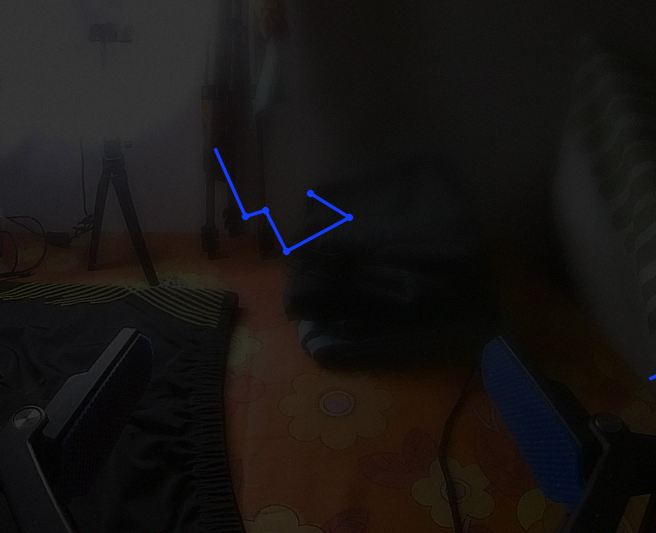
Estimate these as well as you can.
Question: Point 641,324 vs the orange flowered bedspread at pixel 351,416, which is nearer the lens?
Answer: the orange flowered bedspread at pixel 351,416

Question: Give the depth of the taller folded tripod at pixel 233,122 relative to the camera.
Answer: about 53.9cm

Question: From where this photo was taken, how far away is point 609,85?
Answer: about 48.0cm

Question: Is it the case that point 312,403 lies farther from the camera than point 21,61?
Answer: no

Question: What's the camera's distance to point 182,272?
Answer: about 55.7cm

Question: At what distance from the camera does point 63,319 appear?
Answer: about 42.2cm

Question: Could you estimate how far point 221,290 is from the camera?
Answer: about 47.5cm

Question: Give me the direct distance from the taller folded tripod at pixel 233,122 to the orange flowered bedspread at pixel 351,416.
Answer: about 42.2cm

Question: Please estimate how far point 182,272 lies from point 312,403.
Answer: about 30.0cm

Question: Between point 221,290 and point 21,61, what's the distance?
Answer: about 55.1cm

